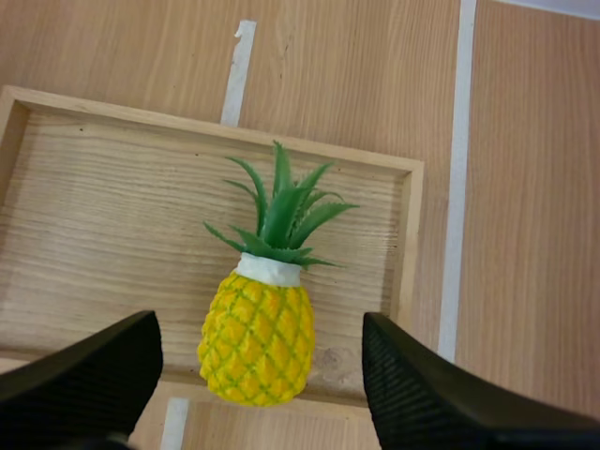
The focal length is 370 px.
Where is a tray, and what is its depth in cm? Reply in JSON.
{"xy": [111, 187], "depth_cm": 22.7}
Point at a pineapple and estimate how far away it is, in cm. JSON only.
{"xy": [257, 346], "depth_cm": 16.5}
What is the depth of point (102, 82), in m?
0.245
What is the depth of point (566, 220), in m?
0.257
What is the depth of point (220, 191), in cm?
23.2
